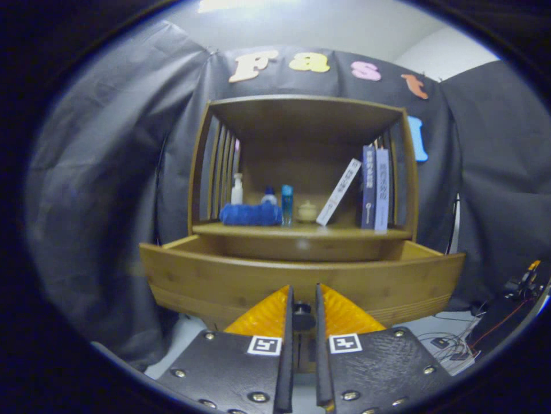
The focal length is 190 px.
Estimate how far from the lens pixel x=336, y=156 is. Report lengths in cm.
Maybe 72.6 cm.

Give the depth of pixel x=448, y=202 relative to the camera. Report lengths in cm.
Approximately 71.1 cm.

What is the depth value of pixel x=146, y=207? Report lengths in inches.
Close to 25.9 in.

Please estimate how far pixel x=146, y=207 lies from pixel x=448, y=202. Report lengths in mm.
Best guess: 1496 mm.

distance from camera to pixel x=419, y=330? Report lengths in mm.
Pixel x=419, y=330 sits about 544 mm away.

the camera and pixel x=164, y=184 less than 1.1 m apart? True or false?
True.

